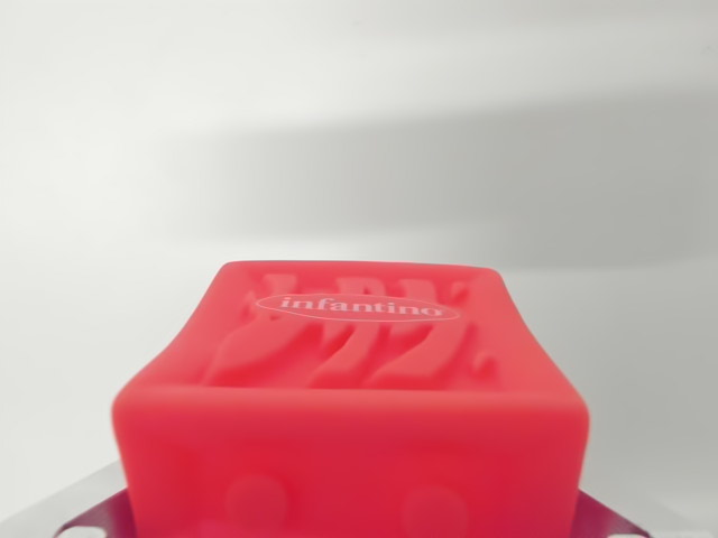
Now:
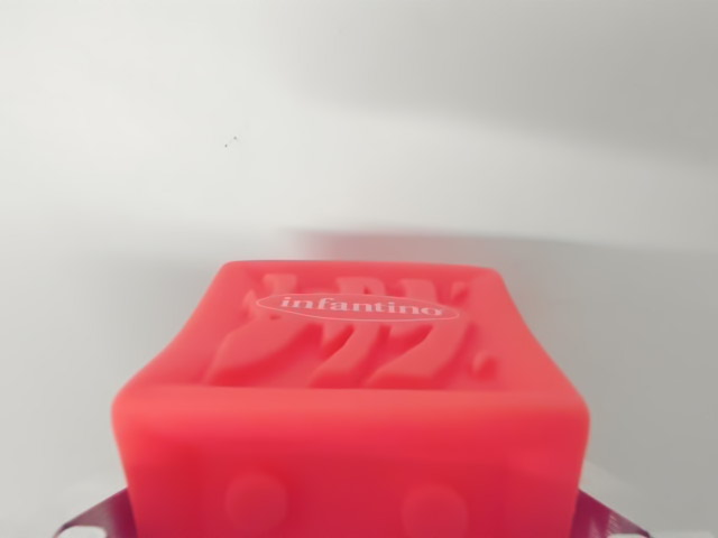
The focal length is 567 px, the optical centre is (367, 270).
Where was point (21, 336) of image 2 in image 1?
[586, 205]
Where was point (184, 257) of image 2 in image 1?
[685, 127]
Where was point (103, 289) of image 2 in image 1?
[636, 161]
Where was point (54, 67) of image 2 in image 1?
[607, 32]
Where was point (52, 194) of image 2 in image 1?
[605, 109]
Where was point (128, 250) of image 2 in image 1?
[651, 132]
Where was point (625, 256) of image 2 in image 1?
out of view
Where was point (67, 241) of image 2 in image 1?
[614, 136]
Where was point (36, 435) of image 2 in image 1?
[595, 269]
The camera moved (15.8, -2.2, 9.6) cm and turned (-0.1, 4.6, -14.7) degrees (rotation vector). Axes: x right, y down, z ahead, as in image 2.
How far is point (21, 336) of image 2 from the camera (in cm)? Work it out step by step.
Match in image 1: (586, 205)
Lens distortion: small
Without the rotation = (586, 205) rotated by (0.1, -4.6, 14.7) degrees = (545, 256)
Shift in x = 545 - 21 = 524 px
Pixels from centre = 545 - 367 = 178 px
Depth = (focal length × move right - pixels from centre × move ahead) / shift = (567 × 15.8 - 178 × 9.6) / 524 = (8958.6 - 1708.8) / 524 = 7249.8 / 524 = 13.8 cm
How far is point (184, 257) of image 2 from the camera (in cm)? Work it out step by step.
Match in image 1: (685, 127)
Lens distortion: small
Without the rotation = (685, 127) rotated by (0.1, -4.6, 14.7) degrees = (653, 208)
Shift in x = 653 - 184 = 469 px
Pixels from centre = 653 - 367 = 286 px
Depth = (focal length × move right - pixels from centre × move ahead) / shift = (567 × 15.8 - 286 × 9.6) / 469 = (8958.6 - 2745.6) / 469 = 6213 / 469 = 13.2 cm
